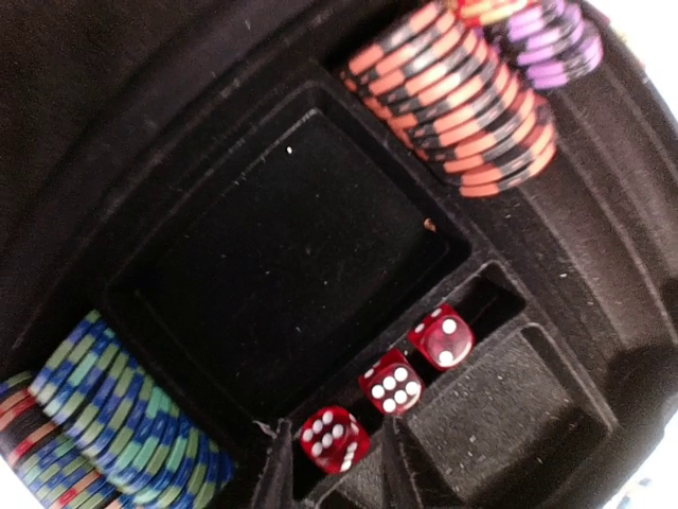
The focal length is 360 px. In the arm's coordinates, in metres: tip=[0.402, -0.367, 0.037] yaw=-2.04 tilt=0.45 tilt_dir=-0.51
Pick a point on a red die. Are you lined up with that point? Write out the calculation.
Red die: pixel (334, 445)
Spot straight below the gripper: (336, 421)
Gap right in the picture ≈ -0.001 m
Gap up in the picture ≈ -0.007 m
Picture right, in the arm's axes = (cos(yaw), sin(yaw)) = (cos(-2.04), sin(-2.04)) = (-0.452, -0.892)
Picture up, in the arm's axes = (-sin(yaw), cos(yaw)) = (0.892, -0.452)
Move = gap right * picture right + gap up * picture up = -0.001 * (-0.452, -0.892) + (-0.007) * (0.892, -0.452) = (-0.006, 0.004) m
New position = tip + move = (0.402, -0.367) + (-0.006, 0.004) = (0.396, -0.363) m
Length of the move = sqrt((-0.006)^2 + 0.004^2) = 0.007 m
Lined up (within 0.02 m)? 0.007 < 0.02, so yes
